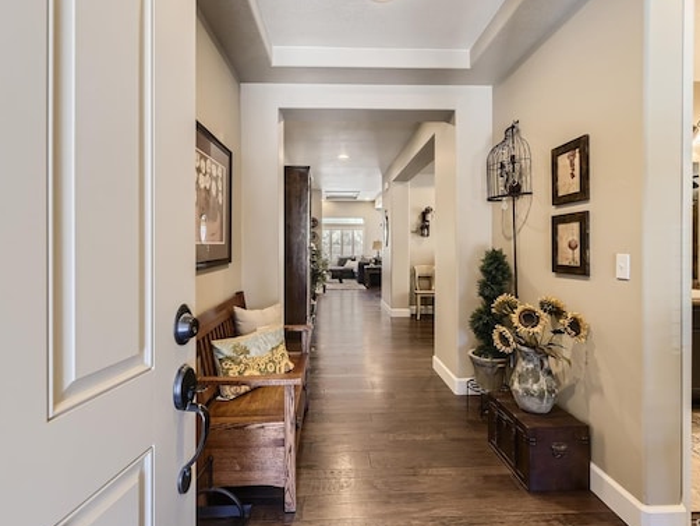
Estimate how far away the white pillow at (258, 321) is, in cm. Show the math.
Edge pixels: (234, 321), (283, 317)
True size ≈ 33.4 cm
Size in pixels = √((283 − 234)² + (321 − 317)²) = 49 px
Focal length ≈ 390 px
Depth = focal length × true size / size in pixels = 390 × 33.4 / 49 = 265.8 cm
